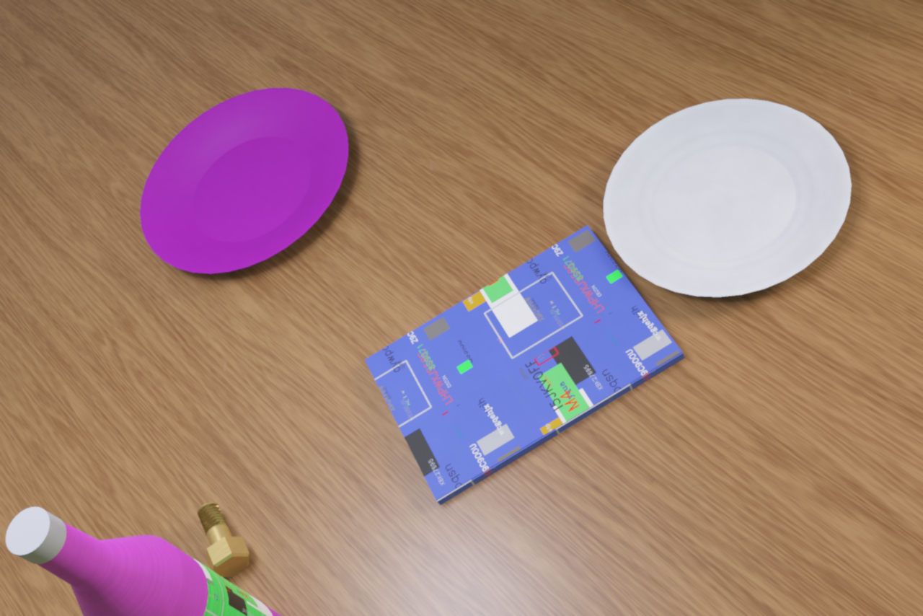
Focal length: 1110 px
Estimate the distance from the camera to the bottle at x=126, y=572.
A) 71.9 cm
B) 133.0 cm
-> A
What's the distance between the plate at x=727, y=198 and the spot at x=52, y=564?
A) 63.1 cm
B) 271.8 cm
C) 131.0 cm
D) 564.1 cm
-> A
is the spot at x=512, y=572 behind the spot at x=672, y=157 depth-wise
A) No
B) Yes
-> A
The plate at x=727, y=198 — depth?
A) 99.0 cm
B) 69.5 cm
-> A
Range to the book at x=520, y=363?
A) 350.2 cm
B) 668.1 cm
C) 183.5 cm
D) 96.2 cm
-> D
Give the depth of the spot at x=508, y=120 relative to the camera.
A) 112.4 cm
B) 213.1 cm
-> A
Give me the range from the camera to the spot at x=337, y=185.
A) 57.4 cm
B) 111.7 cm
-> B
